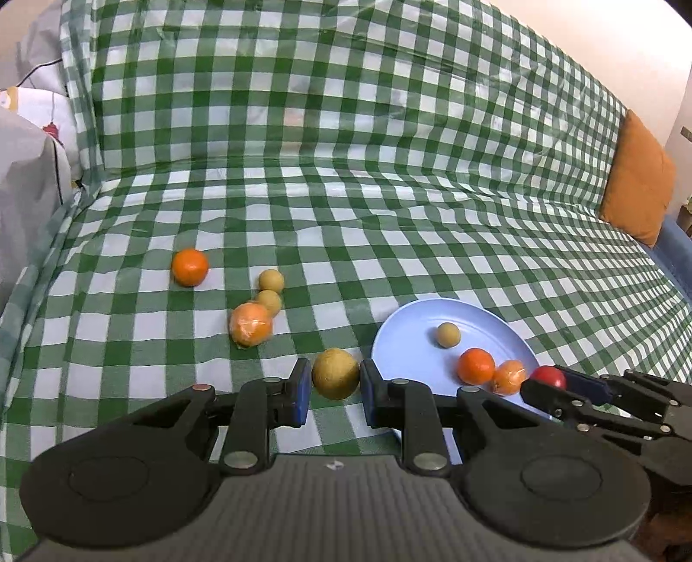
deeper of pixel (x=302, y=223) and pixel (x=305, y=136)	pixel (x=305, y=136)
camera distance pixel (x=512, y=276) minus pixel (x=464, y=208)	-9.3 cm
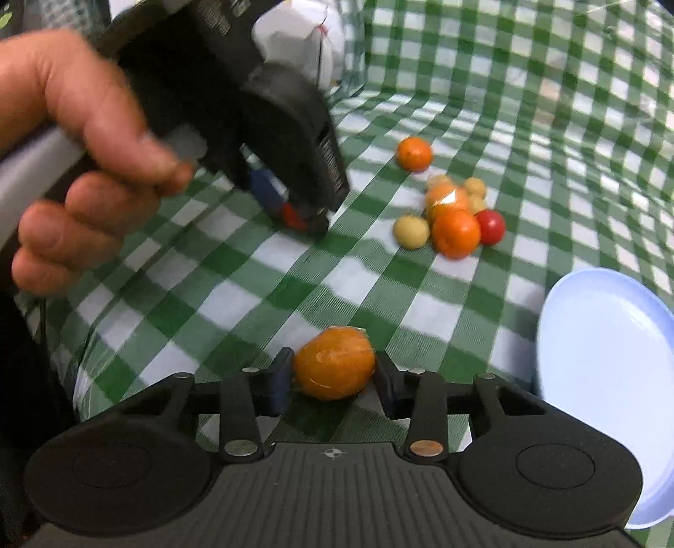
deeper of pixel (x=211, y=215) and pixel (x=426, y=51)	pixel (x=426, y=51)
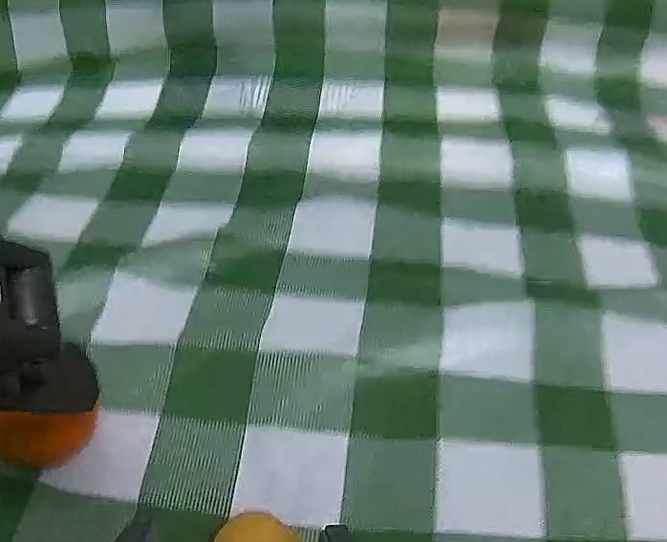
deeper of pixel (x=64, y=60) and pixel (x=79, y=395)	pixel (x=64, y=60)
